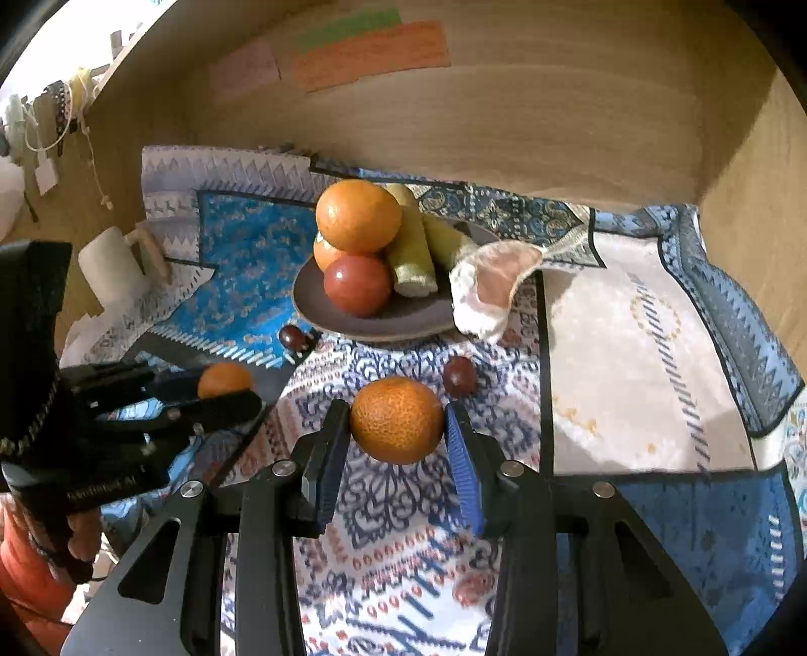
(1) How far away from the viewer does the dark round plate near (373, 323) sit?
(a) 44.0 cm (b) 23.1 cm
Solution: (b) 23.1 cm
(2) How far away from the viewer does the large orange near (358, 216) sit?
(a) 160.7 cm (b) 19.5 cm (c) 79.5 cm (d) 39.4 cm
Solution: (b) 19.5 cm
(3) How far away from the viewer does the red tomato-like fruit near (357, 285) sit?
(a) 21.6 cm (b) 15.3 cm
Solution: (a) 21.6 cm
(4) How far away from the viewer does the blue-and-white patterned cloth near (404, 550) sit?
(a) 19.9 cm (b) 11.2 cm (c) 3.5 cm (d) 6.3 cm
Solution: (b) 11.2 cm
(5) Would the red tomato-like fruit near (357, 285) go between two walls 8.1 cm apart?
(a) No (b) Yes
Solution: (b) Yes
